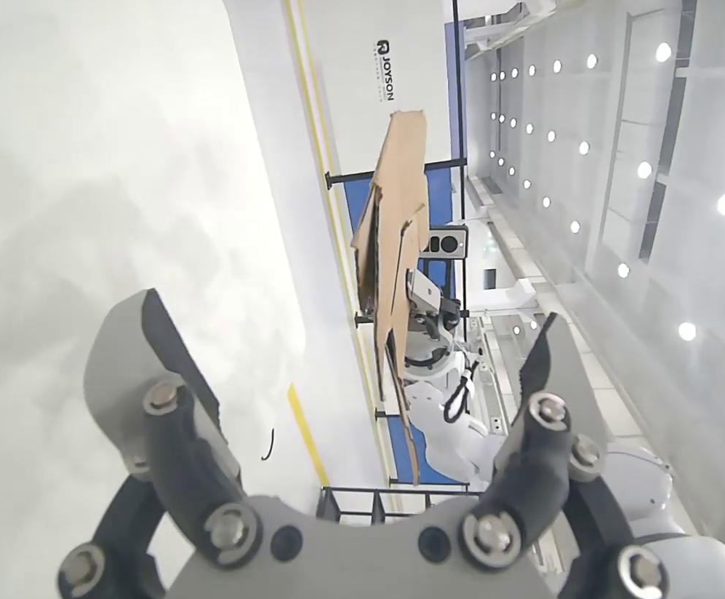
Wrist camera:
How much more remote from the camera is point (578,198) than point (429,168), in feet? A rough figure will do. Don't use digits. Eight feet
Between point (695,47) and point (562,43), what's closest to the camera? Point (695,47)
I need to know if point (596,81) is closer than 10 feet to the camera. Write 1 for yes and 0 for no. 0
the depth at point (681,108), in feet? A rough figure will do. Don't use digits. Twelve feet
